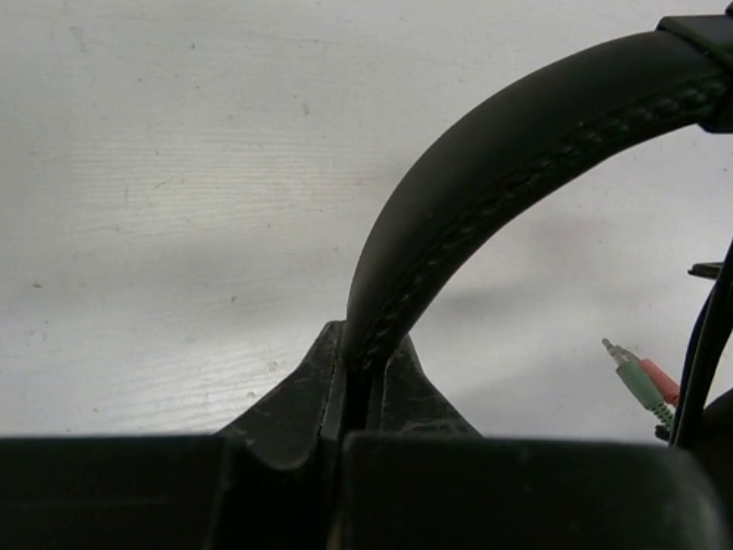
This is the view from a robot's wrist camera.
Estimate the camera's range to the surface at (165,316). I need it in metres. Estimated at 0.311 m.
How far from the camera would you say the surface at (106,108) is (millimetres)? I'd estimate 295 mm.
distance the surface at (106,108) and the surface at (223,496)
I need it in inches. I get 11.6 in.
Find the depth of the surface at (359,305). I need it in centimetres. Maybe 11.0 cm.
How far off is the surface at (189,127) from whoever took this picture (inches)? Maybe 12.3 in.
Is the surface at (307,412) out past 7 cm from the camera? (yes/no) yes
